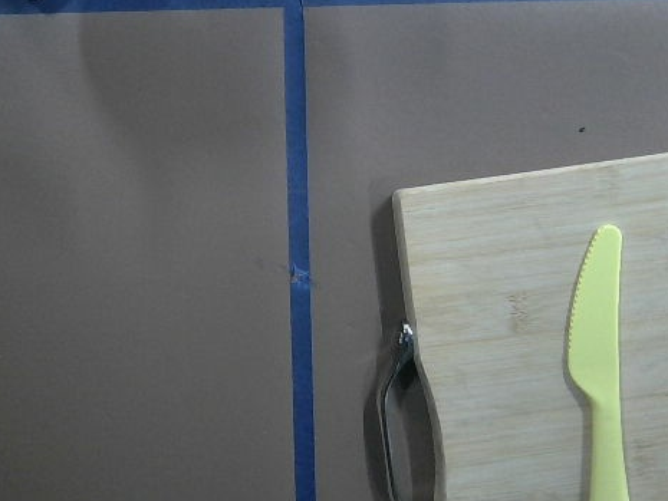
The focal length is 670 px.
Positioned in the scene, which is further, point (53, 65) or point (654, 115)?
point (654, 115)

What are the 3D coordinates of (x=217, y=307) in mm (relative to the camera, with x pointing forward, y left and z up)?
(311, 55, -27)

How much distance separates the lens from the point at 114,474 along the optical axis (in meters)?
0.311

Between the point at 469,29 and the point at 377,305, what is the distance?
0.137m

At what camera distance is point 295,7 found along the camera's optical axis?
0.308 m

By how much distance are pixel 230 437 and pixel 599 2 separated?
269 mm

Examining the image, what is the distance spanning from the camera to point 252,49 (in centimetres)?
30.6

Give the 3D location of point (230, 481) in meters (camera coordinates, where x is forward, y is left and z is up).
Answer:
(0.317, 0.049, -0.109)

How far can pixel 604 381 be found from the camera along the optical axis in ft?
1.039

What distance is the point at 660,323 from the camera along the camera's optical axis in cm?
31.8

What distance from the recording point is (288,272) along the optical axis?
0.314 meters

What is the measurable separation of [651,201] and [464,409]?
128mm

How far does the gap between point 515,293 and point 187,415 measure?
0.161m

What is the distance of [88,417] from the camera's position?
30.8cm

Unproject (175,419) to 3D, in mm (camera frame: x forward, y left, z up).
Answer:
(313, 74, -79)

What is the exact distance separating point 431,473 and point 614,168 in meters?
0.164

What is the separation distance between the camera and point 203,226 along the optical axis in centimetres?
30.9

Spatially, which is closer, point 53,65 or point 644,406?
point 53,65

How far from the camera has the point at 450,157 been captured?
31.7 centimetres

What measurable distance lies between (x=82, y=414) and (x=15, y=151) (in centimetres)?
12.6
